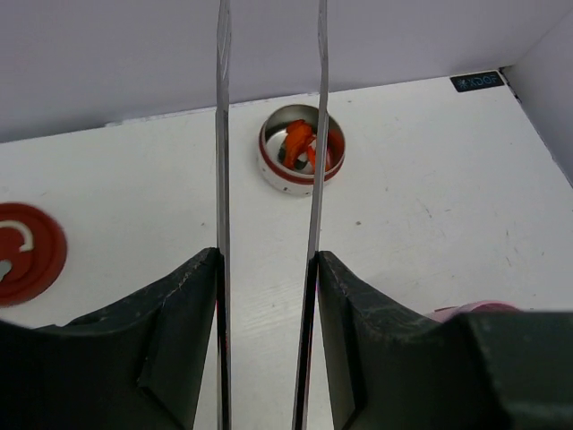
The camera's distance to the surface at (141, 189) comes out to 17.7 inches.
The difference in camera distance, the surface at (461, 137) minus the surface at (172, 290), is 18.8 inches.
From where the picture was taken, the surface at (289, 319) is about 16.7 inches away.
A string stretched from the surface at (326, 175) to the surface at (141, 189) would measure 9.3 inches.
